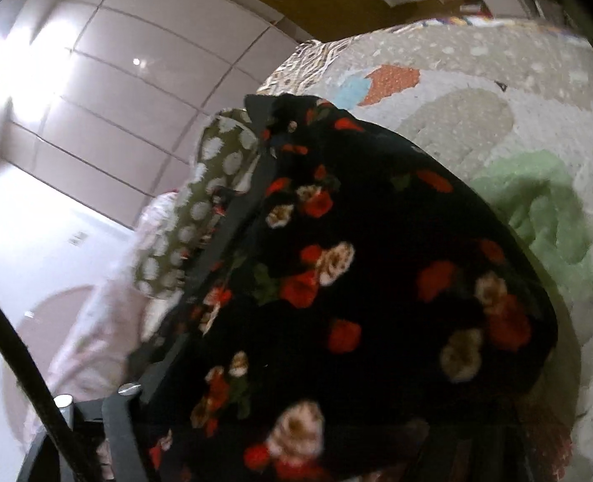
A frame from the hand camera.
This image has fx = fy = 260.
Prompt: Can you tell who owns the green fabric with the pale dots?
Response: Can't tell from the photo

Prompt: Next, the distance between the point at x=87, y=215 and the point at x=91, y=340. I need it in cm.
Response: Measured point to point, the point at x=87, y=215 and the point at x=91, y=340 are 198.2 cm apart.

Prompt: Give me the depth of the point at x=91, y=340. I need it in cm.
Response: The estimated depth of the point at x=91, y=340 from the camera is 45.3 cm.

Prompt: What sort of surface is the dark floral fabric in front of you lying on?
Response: A light quilted cover with coloured patches

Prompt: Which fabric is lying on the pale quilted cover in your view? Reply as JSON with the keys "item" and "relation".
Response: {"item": "black fabric with red and cream flowers", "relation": "on the pale quilted cover"}

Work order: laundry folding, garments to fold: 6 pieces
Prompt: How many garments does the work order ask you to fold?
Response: The work order asks for 6 pieces to be folded.

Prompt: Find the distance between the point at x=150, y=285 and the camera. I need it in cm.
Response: The depth at the point at x=150, y=285 is 44.3 cm.

